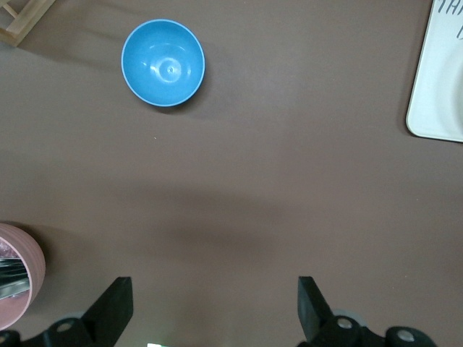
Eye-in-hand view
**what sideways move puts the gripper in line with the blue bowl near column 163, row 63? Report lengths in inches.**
It's 4.4 in to the left.

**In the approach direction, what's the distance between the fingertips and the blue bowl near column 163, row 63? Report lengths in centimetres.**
Around 34.0 cm forward.

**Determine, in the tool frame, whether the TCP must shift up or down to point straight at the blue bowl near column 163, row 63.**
The gripper should go up.

